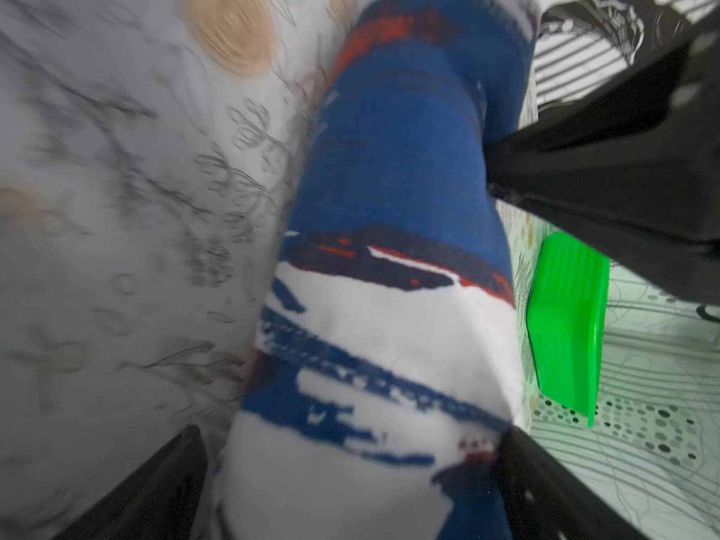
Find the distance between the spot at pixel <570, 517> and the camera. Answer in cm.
6.6 cm
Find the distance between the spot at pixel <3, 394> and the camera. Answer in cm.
7.4 cm
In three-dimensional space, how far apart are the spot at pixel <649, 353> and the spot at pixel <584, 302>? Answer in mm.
432 mm
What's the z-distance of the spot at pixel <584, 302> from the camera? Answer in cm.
47.1 cm
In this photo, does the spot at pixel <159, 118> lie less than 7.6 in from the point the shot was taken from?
yes
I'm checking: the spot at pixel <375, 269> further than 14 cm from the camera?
no
